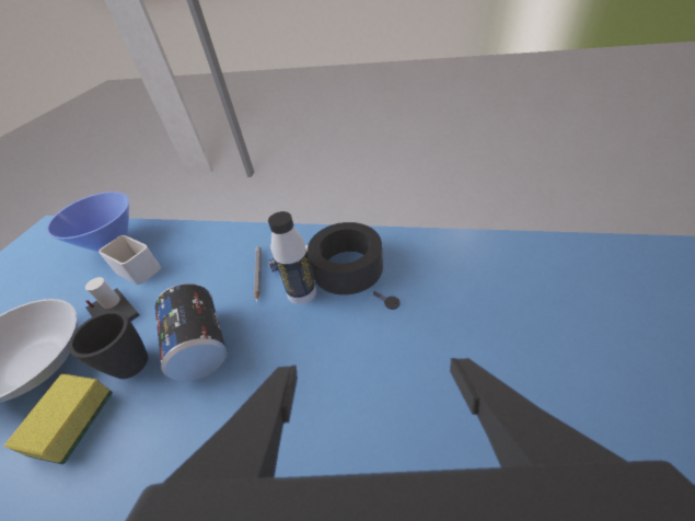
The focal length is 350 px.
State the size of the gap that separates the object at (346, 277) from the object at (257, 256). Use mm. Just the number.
82

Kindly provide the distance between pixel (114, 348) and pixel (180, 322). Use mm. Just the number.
79

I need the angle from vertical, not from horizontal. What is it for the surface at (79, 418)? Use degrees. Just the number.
0

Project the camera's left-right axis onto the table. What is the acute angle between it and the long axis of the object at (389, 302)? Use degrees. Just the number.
32

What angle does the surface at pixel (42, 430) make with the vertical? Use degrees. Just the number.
90

